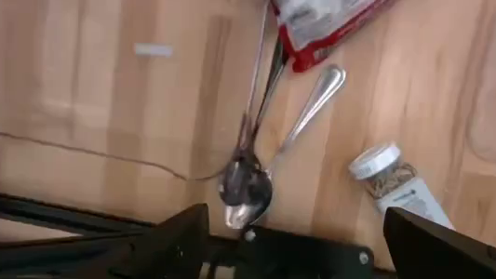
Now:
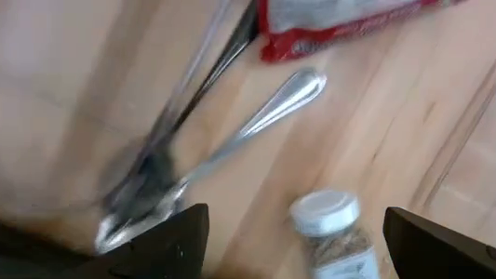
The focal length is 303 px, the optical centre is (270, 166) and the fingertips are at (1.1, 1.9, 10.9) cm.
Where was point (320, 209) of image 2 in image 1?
[368, 158]
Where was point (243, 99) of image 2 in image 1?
[292, 102]
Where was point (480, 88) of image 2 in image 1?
[479, 26]
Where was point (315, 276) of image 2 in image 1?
[380, 205]
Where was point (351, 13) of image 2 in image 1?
[344, 17]
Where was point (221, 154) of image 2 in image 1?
[287, 146]
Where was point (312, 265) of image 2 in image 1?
[376, 198]
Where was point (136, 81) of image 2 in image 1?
[221, 114]
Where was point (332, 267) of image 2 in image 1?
[391, 195]
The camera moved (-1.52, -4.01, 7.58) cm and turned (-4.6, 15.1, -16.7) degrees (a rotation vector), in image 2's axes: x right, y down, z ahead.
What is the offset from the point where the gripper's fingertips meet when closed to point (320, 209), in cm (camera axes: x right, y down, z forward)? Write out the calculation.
Match in image 1: (368, 158)
Lens distortion: small
Corrected for the turn = (368, 158) rotated by (4.6, -15.1, 16.7) degrees = (288, 151)
Shift in y = 151 - 209 = -58 px
Pixels from centre = 151 - 166 = -15 px
Depth = (focal length * move down - pixels from centre * move ahead) / shift = (303 * (-4.01) - (-15) * 7.58) / (-58) = (-1215.03 - (-113.7)) / (-58) = -1101.33 / (-58) = 19.0 cm
Right of the camera = (x - centre x) * depth / focal length = (320 - 270) * 19.0 / 303 = 3.1 cm
Down from the camera = (y - centre y) * depth / focal length = (209 - 166) * 19.0 / 303 = 2.7 cm
Offset = (right, down, depth) - fingertips = (3.1, 2.7, 19.0) - (1.1, 1.9, 10.9) = (2.0, 0.8, 8.1) cm
Is that point where the fingertips would close? no
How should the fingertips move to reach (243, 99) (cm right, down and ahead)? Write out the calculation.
Match in image 1: (292, 102)
Lens distortion: small
Corrected for the turn = (292, 102) rotated by (4.6, -15.1, 16.7) degrees = (234, 73)
Shift in y = 73 - 99 = -26 px
Pixels from centre = 73 - 166 = -93 px
Depth = (focal length * move down - pixels from centre * move ahead) / shift = (303 * (-4.01) - (-93) * 7.58) / (-26) = (-1215.03 - (-704.94)) / (-26) = -510.09 / (-26) = 19.6 cm
Right of the camera = (x - centre x) * depth / focal length = (243 - 270) * 19.6 / 303 = -1.7 cm
Down from the camera = (y - centre y) * depth / focal length = (99 - 166) * 19.6 / 303 = -4.3 cm
Offset = (right, down, depth) - fingertips = (-1.7, -4.3, 19.6) - (1.1, 1.9, 10.9) = (-2.8, -6.2, 8.7) cm
Is that point where the fingertips would close? no
